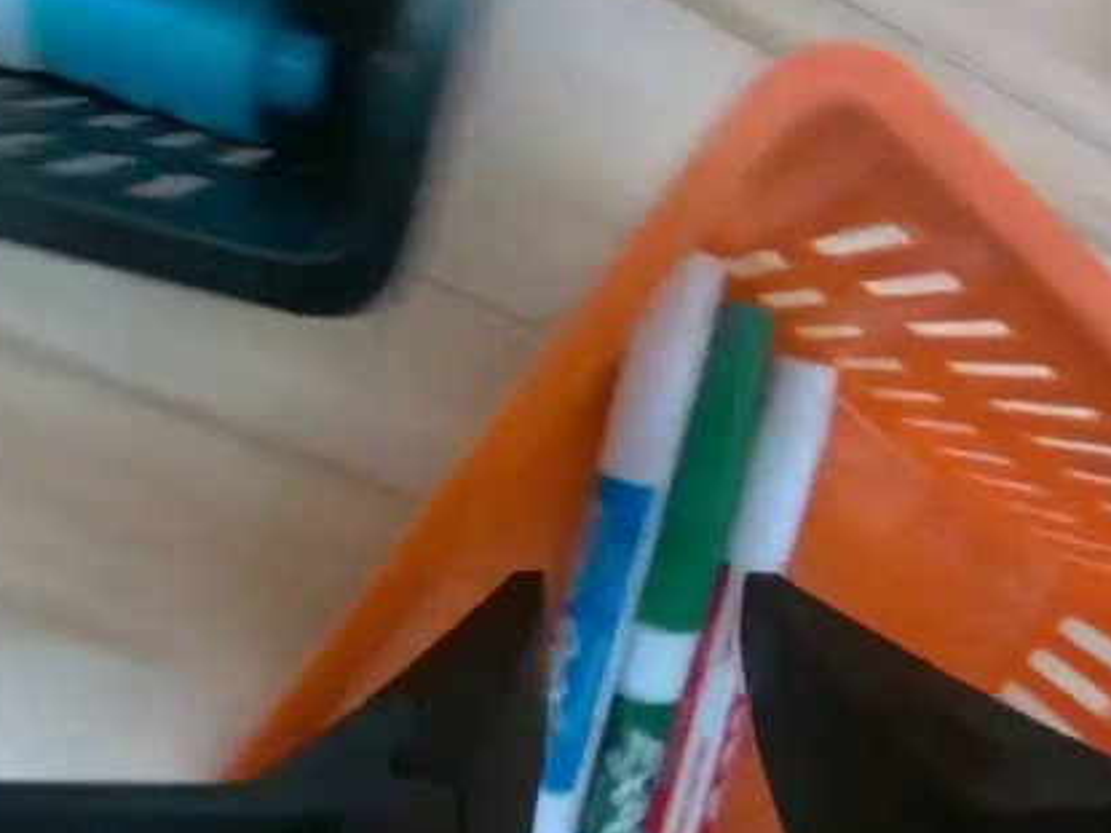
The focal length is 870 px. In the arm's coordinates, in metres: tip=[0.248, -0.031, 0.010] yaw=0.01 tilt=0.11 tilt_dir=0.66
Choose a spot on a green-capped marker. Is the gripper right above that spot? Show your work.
Green-capped marker: pixel (686, 563)
Spot straight below the gripper: (644, 597)
Offset right in the image ≈ 0.005 m
Offset up in the image ≈ 0.004 m
Image right, in the arm's axes = (cos(yaw), sin(yaw)) = (cos(0.01), sin(0.01)) = (1.000, 0.010)
Image up, in the arm's axes = (-sin(yaw), cos(yaw)) = (-0.010, 1.000)
Move = offset right × image right + offset up × image up = 0.005 × (1.000, 0.010) + 0.004 × (-0.010, 1.000) = (0.005, 0.004) m
Target = tip + move = (0.248, -0.031) + (0.005, 0.004) = (0.253, -0.027) m
Length of the move = √(0.005² + 0.004²) = 0.006 m
Lined up (within 0.02 m)? 0.006 < 0.02, so yes
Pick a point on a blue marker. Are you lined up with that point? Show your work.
Blue marker: pixel (670, 341)
Spot straight below the gripper: (644, 597)
Offset right in the image ≈ 0.002 m
Offset up in the image ≈ 0.032 m
Image right, in the arm's axes = (cos(yaw), sin(yaw)) = (cos(0.01), sin(0.01)) = (1.000, 0.010)
Image up, in the arm's axes = (-sin(yaw), cos(yaw)) = (-0.010, 1.000)
Move = offset right × image right + offset up × image up = 0.002 × (1.000, 0.010) + 0.032 × (-0.010, 1.000) = (0.002, 0.032) m
Target = tip + move = (0.248, -0.031) + (0.002, 0.032) = (0.250, 0.001) m
Length of the move = √(0.002² + 0.032²) = 0.032 m
Lined up (within 0.02 m)? 0.032 ≥ 0.02, so no
